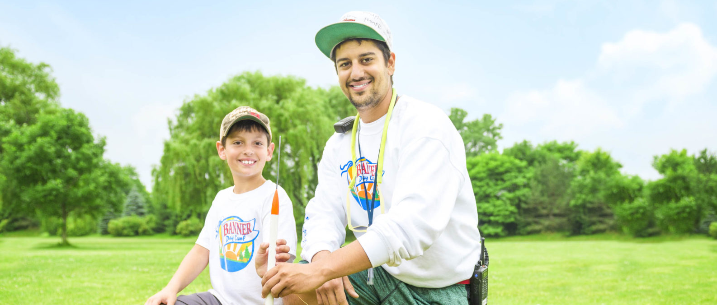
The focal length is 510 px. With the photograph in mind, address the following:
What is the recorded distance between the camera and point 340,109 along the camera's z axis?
1165 inches

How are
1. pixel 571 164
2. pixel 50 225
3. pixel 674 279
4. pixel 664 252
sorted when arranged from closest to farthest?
pixel 674 279, pixel 664 252, pixel 50 225, pixel 571 164

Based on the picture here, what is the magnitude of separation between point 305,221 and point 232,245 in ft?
2.09

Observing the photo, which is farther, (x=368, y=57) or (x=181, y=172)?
(x=181, y=172)

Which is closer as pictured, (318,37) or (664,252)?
(318,37)

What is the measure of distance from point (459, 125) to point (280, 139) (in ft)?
172

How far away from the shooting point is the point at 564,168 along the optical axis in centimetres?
4952

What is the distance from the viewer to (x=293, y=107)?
2310 centimetres

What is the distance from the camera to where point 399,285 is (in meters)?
2.56

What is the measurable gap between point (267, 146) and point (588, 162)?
50.9 metres

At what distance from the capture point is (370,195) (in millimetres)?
2631

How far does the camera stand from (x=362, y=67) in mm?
2613

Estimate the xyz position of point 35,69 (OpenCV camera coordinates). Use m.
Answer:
(-23.90, -6.14, 37.44)

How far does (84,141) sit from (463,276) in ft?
95.8

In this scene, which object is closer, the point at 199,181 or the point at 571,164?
the point at 199,181

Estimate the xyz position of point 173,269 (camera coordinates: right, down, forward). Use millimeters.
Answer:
(-5234, 3309, 14349)

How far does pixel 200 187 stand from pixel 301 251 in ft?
71.2

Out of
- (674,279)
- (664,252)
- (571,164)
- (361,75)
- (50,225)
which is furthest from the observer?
(571,164)

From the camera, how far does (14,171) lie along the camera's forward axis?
86.5ft

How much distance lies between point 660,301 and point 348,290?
9203 mm

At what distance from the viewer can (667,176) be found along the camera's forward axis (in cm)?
3399

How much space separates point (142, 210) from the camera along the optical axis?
50854mm

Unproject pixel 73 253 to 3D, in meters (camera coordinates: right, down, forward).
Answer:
(-11.89, 4.21, 21.10)
